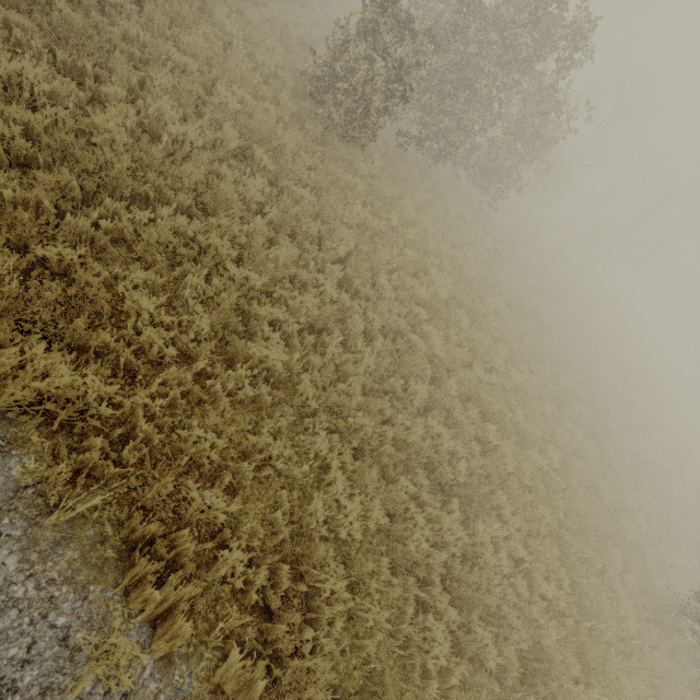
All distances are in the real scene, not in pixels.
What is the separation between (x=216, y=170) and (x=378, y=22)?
7.03 m

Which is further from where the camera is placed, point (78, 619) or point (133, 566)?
point (133, 566)

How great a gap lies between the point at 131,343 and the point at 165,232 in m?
1.65

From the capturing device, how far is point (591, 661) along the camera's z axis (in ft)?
20.1

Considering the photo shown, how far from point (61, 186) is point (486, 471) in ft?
27.2

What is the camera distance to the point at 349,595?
3834 millimetres

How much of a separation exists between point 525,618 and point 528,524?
179 centimetres

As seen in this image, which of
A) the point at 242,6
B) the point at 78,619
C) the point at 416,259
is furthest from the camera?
the point at 242,6

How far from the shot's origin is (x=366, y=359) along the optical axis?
6.04 metres

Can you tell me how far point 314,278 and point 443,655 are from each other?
643 centimetres

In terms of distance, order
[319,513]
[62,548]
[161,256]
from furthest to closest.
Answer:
1. [161,256]
2. [319,513]
3. [62,548]

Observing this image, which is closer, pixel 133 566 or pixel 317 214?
pixel 133 566

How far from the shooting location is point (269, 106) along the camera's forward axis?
8523mm

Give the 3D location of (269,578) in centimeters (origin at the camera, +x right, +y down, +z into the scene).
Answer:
(-92, 261, 400)

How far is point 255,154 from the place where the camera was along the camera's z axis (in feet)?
23.7

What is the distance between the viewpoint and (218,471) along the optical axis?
4199mm

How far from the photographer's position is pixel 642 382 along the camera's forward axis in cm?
2342

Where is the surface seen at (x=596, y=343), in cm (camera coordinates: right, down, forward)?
(1348, -33, 1912)

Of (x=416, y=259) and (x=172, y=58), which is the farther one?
(x=416, y=259)

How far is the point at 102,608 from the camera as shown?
2.75 meters

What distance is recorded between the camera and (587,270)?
33.8m

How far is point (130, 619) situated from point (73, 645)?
41 centimetres

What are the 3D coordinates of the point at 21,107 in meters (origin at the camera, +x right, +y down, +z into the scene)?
(-4.25, -3.13, 4.53)
